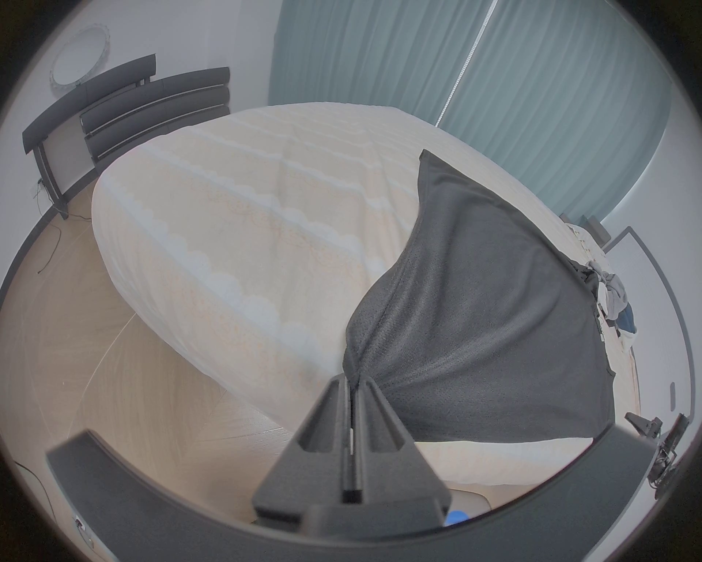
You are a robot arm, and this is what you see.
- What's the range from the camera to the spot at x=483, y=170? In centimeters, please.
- 51.7 cm.
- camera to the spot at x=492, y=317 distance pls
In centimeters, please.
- 13.0 cm.
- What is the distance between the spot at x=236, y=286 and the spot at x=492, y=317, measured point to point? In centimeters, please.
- 18.8 cm.
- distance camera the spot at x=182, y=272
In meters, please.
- 0.100 m.
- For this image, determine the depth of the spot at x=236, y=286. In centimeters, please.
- 10.6 cm.
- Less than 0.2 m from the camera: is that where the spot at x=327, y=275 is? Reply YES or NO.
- YES.
